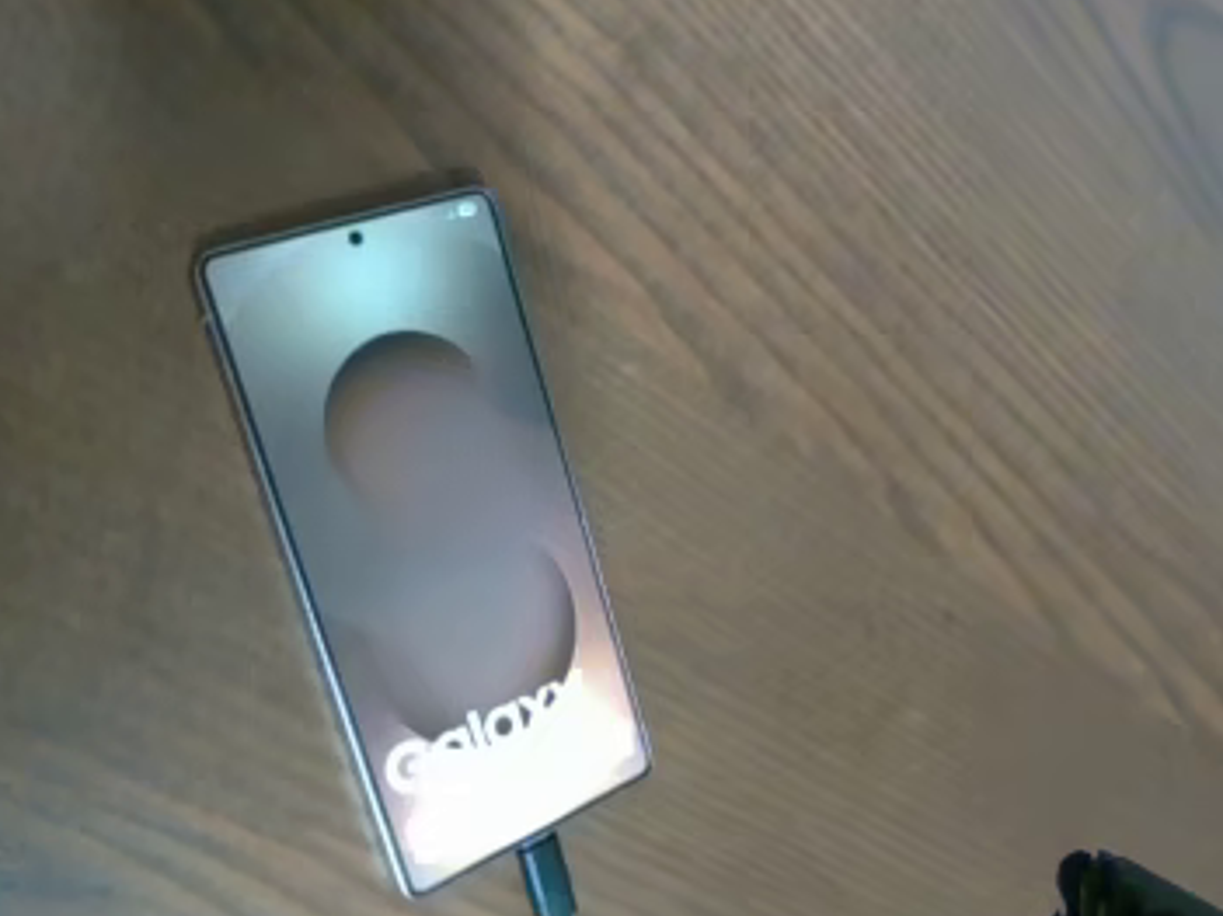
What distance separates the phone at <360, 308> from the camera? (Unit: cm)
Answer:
26.6
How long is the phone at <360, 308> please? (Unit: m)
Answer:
0.160
